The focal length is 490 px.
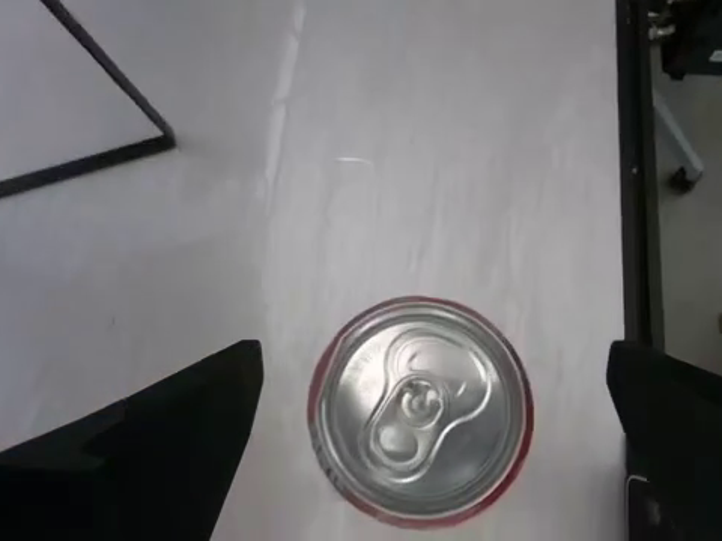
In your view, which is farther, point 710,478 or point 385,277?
point 385,277

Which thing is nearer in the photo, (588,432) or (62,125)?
(588,432)

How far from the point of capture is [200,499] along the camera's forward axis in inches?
3.21

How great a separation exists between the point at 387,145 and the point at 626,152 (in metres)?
0.138

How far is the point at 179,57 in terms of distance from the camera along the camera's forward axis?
0.333 meters

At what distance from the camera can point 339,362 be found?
0.255 metres

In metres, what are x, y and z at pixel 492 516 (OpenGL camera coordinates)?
(0.062, -0.115, -0.222)

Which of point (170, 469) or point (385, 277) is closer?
point (170, 469)

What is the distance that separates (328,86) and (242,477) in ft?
0.765

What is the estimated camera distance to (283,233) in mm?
283

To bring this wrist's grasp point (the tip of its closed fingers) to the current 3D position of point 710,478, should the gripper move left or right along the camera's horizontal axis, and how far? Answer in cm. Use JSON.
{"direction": "right", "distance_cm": 3.9}

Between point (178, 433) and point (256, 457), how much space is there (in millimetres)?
186

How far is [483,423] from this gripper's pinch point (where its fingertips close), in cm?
14.6

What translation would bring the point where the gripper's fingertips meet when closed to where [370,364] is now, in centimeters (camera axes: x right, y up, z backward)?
(-1.1, -2.9, -14.4)

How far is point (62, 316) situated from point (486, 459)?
246mm

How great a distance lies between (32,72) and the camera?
34.4cm

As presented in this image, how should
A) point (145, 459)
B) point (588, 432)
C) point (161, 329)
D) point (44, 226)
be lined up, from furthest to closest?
point (44, 226) → point (161, 329) → point (588, 432) → point (145, 459)

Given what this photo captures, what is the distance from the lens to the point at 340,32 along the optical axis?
0.323 meters

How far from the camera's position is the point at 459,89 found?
0.977 ft

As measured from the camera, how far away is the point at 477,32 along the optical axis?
1.016 ft

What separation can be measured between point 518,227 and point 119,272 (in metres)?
0.229

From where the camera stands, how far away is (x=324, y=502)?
235mm

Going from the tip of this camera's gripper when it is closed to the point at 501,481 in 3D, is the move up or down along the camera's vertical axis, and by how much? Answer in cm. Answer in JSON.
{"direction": "down", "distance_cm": 8.1}

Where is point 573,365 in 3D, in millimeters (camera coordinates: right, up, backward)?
(107, -48, -238)

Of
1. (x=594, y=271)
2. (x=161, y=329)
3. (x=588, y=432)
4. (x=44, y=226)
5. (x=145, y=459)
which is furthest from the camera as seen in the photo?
(x=44, y=226)

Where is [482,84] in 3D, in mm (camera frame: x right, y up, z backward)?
(75, 114, -297)

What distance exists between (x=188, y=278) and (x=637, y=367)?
24.4 cm
